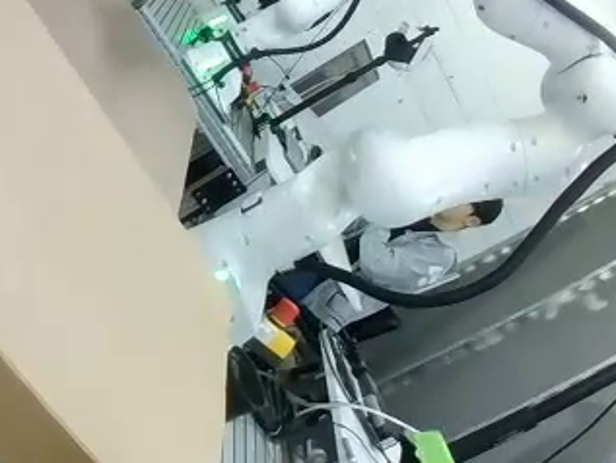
Q: Looking at this photo, what's the depth of pixel (8, 28)?
A: 0.315 m
Q: I want to know how far pixel (372, 76) is from the camera.
A: 2.760 m
Q: Is pixel (601, 121) further away from the camera than pixel (269, 450)? Answer yes or no.
A: no
Q: What distance is pixel (339, 92) from the camera at?
A: 2.837 m
Q: Compute the depth of pixel (447, 2) in camera coordinates.
A: 3.312 m
Q: What depth would a depth sensor at the camera report for pixel (171, 456)?
A: 0.271 m
